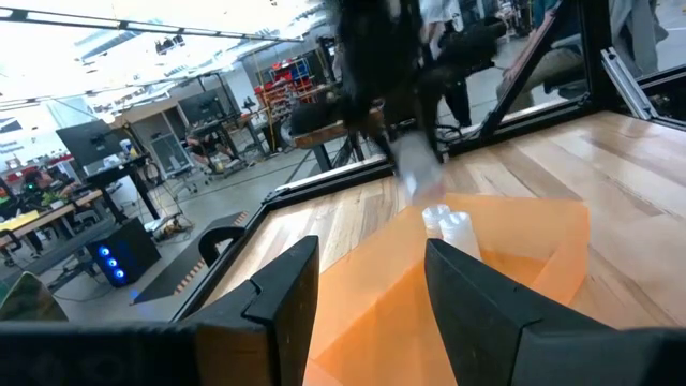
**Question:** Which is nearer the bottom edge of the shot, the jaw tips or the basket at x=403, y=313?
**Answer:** The basket at x=403, y=313.

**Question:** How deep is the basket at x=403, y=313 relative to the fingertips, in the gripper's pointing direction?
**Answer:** 0.207 meters.

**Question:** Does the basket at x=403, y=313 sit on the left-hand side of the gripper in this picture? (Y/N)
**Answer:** N.

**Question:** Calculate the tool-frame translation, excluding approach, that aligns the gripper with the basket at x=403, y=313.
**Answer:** Right 0.051 meters; down 0.187 meters.

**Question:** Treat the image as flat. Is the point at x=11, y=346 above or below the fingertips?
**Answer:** Below.

